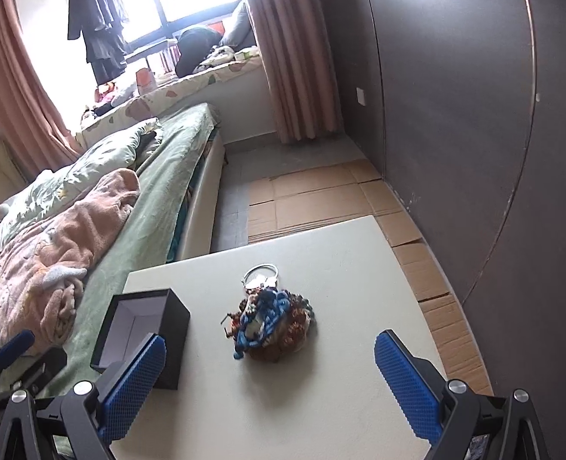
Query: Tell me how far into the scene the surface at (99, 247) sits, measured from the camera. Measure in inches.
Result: 19.2
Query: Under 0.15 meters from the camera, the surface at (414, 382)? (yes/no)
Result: Yes.
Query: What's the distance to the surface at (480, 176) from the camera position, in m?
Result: 0.516
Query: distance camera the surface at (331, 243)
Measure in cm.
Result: 38.4
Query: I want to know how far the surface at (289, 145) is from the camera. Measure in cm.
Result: 175.9
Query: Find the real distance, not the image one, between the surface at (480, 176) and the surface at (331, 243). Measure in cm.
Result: 47.3
